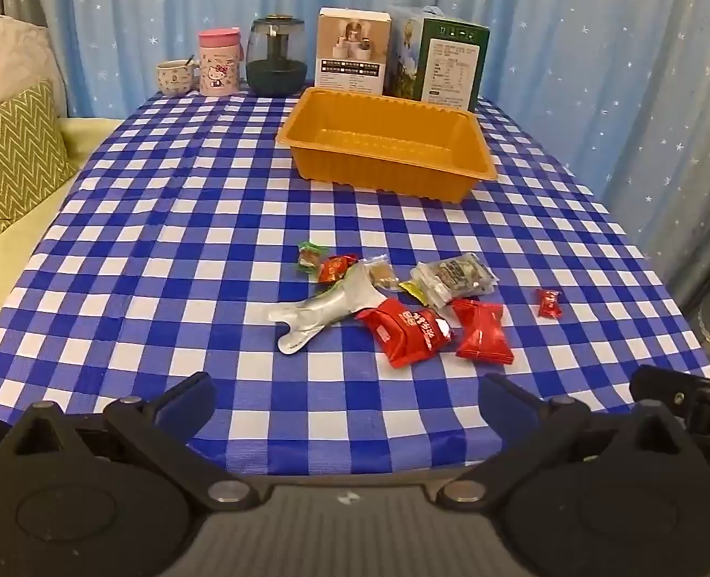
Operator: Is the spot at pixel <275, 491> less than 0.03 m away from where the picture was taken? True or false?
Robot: False
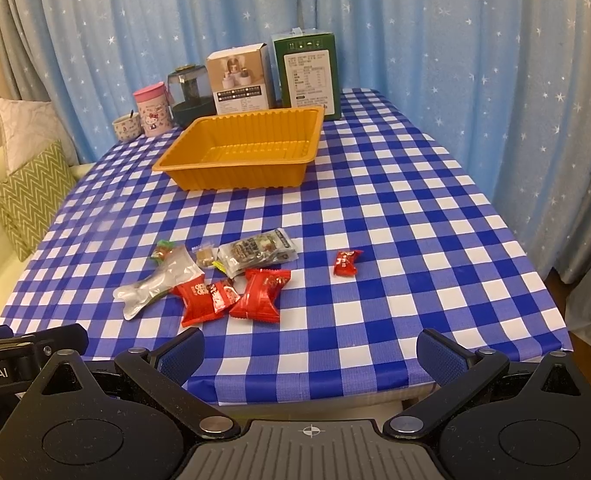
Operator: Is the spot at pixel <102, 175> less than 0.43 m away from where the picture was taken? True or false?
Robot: False
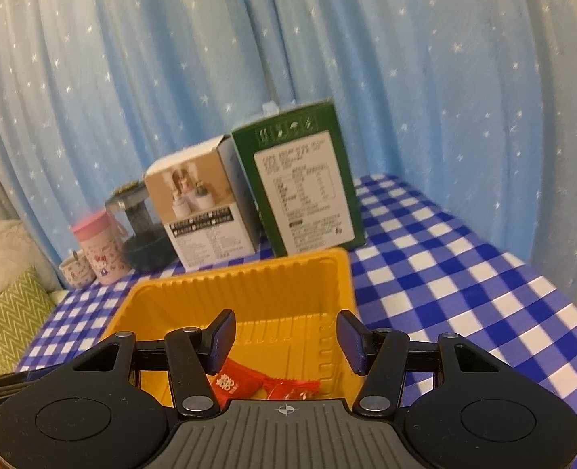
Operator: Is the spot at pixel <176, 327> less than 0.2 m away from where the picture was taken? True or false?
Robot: False
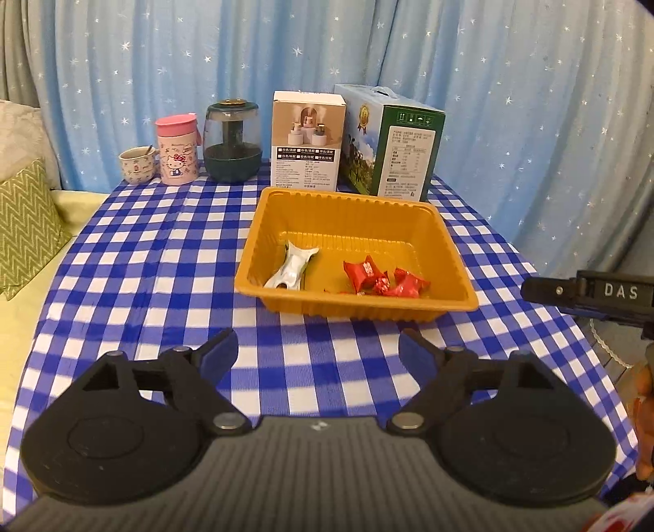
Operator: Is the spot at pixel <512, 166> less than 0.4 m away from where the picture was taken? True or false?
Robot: False
